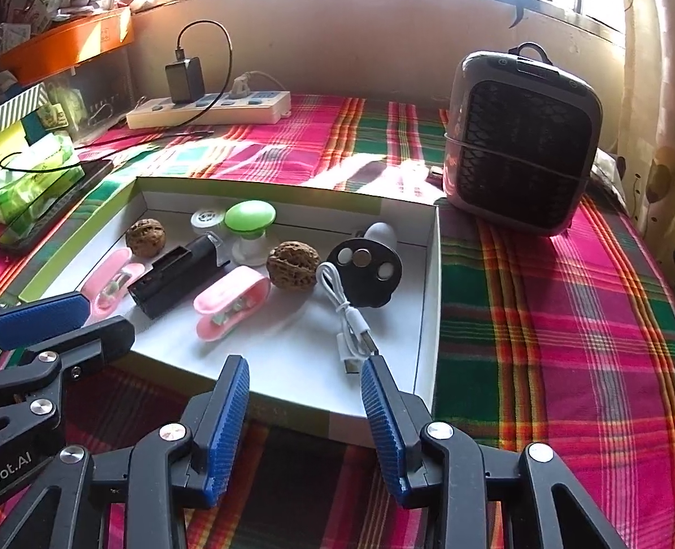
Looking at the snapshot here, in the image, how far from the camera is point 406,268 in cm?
22.3

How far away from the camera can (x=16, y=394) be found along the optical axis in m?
0.067

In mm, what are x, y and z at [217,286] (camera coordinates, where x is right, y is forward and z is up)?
(-64, 178, -6)

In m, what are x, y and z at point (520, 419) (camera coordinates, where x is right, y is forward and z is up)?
(0.097, 0.152, -0.074)

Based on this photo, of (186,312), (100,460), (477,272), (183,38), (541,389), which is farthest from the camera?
(183,38)

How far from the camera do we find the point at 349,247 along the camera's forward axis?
206 millimetres

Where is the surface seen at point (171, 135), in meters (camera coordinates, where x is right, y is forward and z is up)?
(-0.202, 0.374, 0.175)

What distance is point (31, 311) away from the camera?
0.355ft

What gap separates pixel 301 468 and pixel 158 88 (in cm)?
69.9

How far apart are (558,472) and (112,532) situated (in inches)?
6.87

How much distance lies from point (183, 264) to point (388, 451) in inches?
6.44

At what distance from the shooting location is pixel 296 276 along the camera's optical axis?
19.2cm

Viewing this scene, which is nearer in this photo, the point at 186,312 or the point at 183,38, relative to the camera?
the point at 186,312

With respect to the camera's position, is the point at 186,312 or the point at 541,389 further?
the point at 186,312

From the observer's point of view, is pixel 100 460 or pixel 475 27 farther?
pixel 475 27

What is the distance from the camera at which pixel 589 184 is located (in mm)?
344

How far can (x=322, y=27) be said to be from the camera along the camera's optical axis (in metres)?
0.451

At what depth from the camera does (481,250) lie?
24.2 centimetres

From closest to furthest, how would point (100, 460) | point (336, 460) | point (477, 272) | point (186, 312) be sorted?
point (100, 460)
point (336, 460)
point (186, 312)
point (477, 272)

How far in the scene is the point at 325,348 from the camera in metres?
0.181

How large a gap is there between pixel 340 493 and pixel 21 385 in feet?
0.427

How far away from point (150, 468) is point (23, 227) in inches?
14.69

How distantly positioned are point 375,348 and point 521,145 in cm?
17.3
